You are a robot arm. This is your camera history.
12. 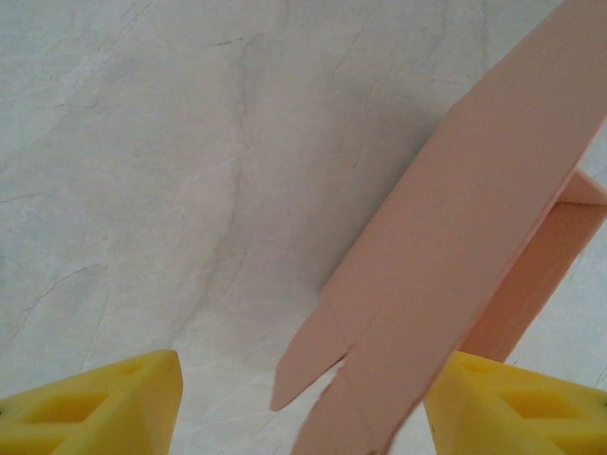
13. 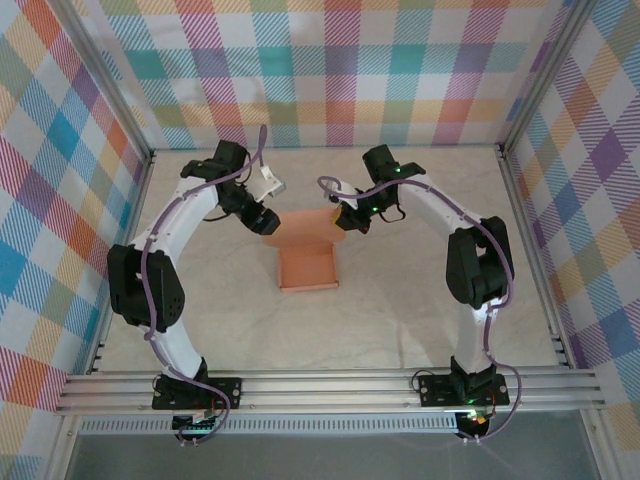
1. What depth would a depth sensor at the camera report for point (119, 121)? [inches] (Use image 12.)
9
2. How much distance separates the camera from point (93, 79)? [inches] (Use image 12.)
9
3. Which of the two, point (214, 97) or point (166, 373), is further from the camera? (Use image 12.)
point (214, 97)
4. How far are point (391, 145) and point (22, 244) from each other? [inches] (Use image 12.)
10
